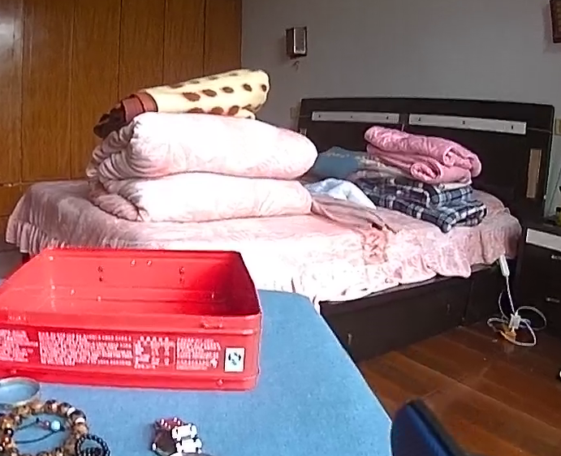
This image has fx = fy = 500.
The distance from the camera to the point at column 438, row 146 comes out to 1.89 metres.
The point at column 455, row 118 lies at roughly 2.70 metres from the camera.
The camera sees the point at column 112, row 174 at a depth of 1.53 metres.
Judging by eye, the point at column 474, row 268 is 2.01 metres from the camera.
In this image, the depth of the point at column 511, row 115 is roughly 2.44 metres.
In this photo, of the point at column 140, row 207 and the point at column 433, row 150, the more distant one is the point at column 433, row 150.
